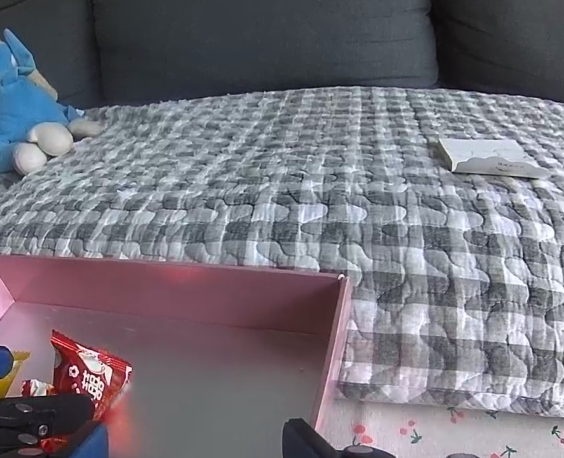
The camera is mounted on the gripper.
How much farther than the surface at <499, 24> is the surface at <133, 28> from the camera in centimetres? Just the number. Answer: 10.6
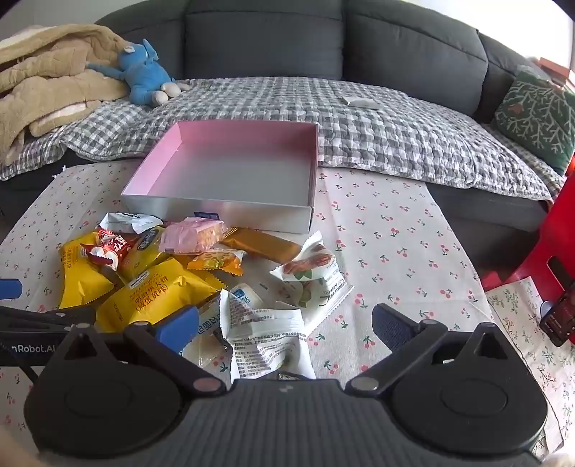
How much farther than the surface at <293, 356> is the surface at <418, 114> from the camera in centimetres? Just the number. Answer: 35.9
